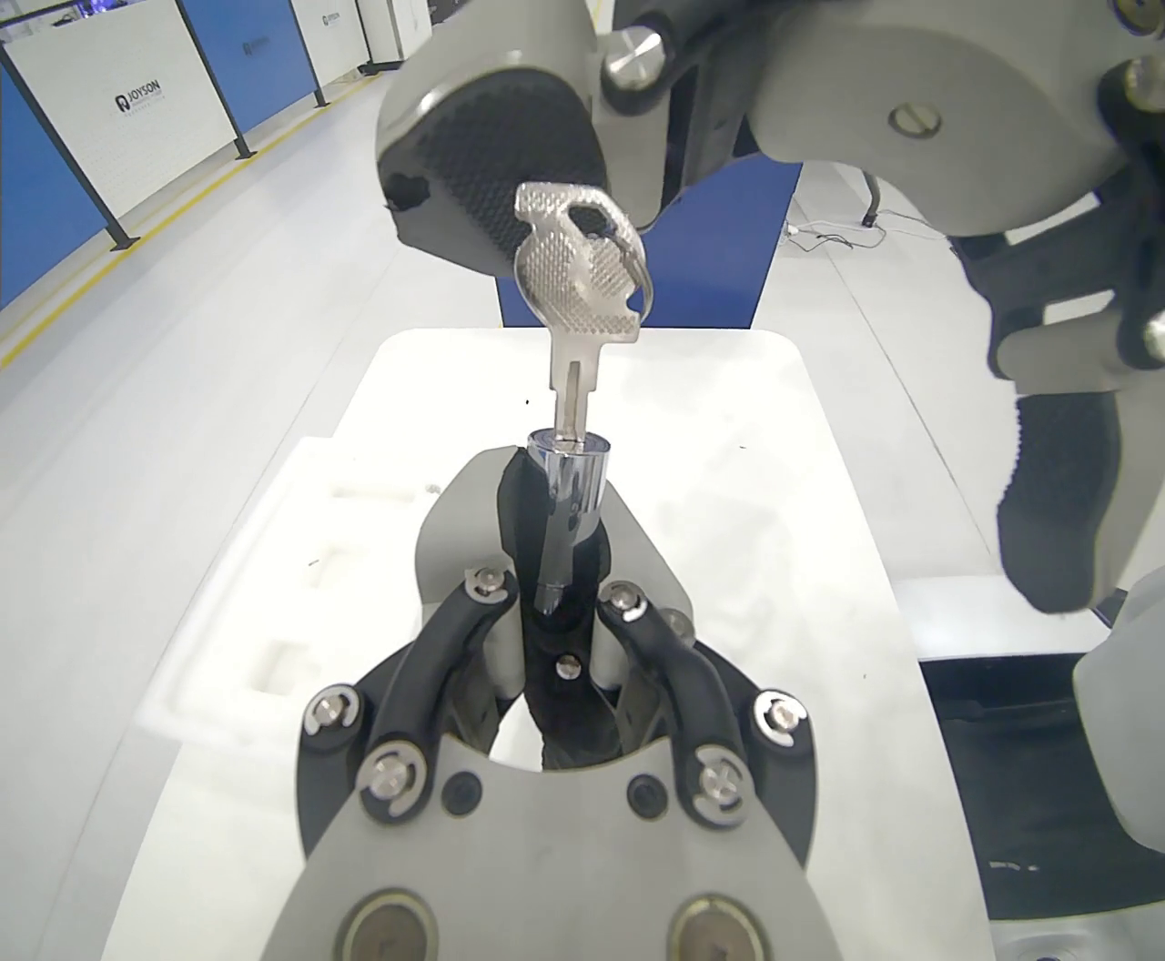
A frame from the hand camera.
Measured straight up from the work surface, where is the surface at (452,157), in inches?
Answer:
around 13.9 inches
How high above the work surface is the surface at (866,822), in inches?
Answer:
around 0.0 inches
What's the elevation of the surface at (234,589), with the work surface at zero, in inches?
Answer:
around 1.2 inches
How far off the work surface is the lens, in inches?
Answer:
around 14.7 inches
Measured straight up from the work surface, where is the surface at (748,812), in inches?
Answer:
around 11.9 inches
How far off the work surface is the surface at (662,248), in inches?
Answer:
around 3.8 inches
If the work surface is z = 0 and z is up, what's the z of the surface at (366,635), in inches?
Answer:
around 1.3 inches
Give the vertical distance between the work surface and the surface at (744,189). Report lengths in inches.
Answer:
around 6.7 inches
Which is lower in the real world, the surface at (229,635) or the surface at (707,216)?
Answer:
the surface at (229,635)
